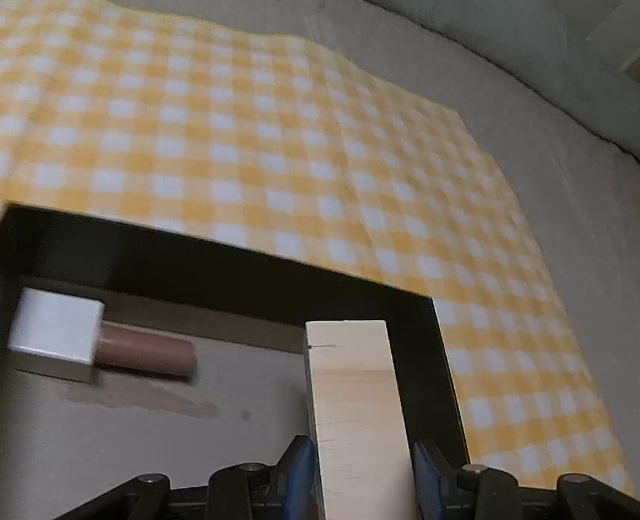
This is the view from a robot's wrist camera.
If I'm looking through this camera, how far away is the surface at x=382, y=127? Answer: It's roughly 0.435 metres from the lens.
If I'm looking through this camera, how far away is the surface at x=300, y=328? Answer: It's roughly 0.225 metres from the lens.
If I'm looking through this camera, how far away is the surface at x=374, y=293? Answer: It's roughly 0.213 metres from the lens.
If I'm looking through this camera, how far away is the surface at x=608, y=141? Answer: It's roughly 1.038 metres from the lens.
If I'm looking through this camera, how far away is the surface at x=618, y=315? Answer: It's roughly 0.475 metres from the lens.
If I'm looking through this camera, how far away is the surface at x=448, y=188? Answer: It's roughly 0.437 metres from the lens.
